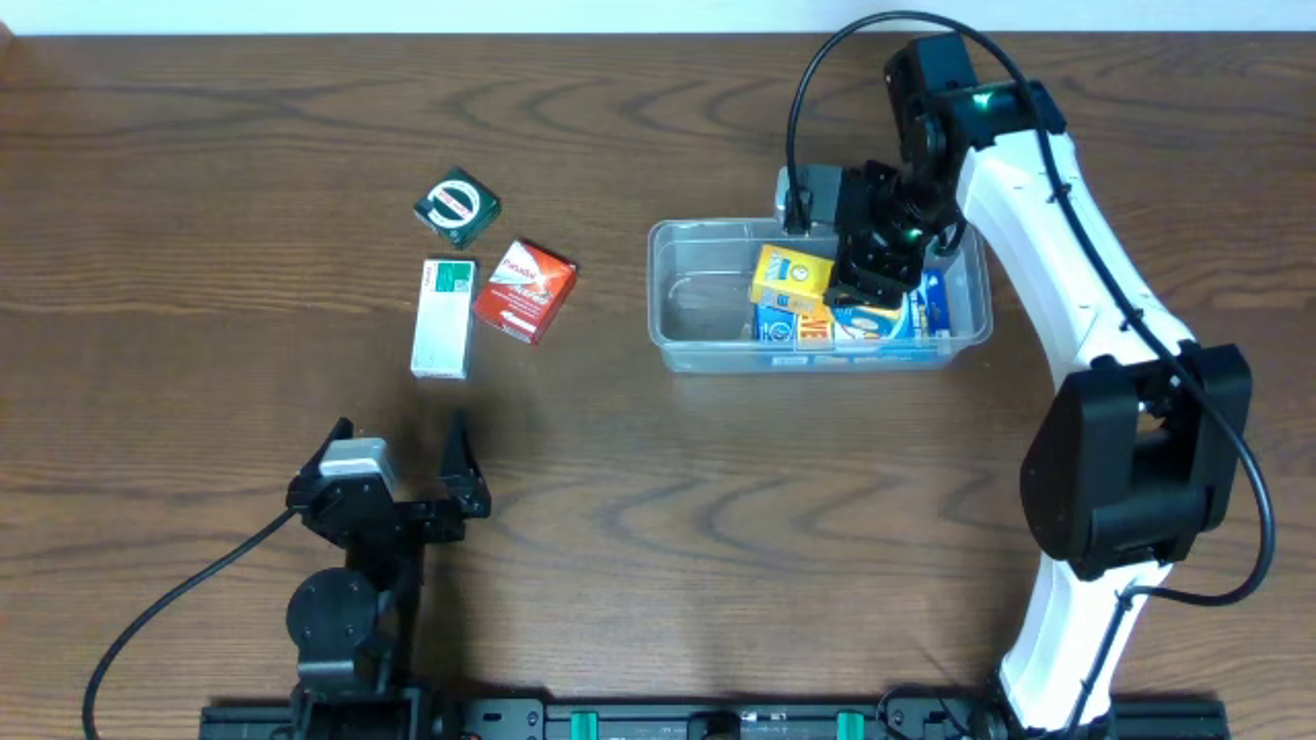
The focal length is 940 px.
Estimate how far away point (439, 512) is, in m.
0.69
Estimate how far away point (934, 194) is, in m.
0.68
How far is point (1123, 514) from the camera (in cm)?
50.6
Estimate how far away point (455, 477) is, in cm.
69.7
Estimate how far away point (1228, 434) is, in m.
0.49
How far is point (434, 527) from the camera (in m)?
0.71
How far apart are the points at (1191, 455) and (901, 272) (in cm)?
29.5
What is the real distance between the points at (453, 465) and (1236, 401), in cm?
50.6
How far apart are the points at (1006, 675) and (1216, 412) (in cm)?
29.2
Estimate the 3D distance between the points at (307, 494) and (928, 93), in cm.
54.3
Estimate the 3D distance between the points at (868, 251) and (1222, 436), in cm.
32.7
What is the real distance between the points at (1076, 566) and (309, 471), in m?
0.54
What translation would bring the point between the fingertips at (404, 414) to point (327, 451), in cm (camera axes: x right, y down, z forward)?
-5.0, 2.7, -3.5
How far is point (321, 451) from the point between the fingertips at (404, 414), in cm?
7.0
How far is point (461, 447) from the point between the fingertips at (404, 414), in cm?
7.5
